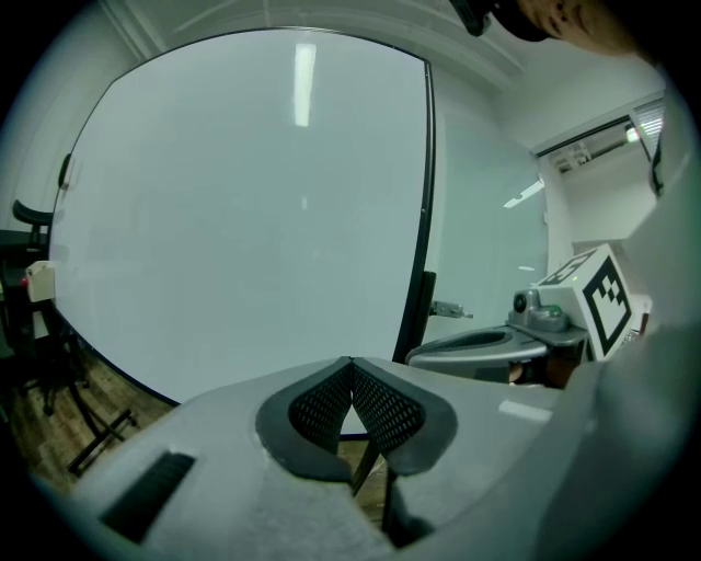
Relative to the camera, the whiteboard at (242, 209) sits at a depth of 22.4 cm.
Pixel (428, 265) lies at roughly 89.7 cm from the camera.
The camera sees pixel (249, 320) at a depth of 24.1 cm.
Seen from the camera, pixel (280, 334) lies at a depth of 25.2 cm.
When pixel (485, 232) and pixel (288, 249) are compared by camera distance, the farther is pixel (485, 232).
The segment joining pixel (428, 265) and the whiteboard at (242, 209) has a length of 91.3 cm.
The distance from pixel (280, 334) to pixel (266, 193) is 23.0 cm.
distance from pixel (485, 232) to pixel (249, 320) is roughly 113.9 cm
